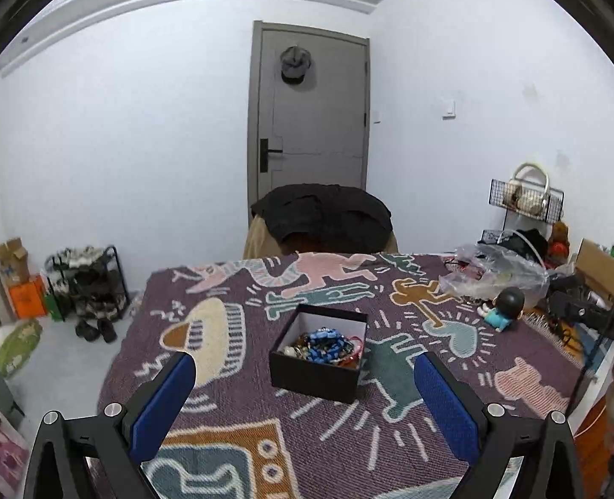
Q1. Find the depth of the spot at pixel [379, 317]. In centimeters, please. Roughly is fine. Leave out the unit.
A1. 44

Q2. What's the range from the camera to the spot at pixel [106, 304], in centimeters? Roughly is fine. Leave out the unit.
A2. 143

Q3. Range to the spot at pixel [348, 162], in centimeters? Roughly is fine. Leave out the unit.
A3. 187

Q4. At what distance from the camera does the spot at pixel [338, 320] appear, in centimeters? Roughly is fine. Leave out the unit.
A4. 36

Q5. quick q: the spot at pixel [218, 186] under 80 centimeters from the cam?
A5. Nope

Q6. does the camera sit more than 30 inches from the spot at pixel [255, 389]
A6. Nope

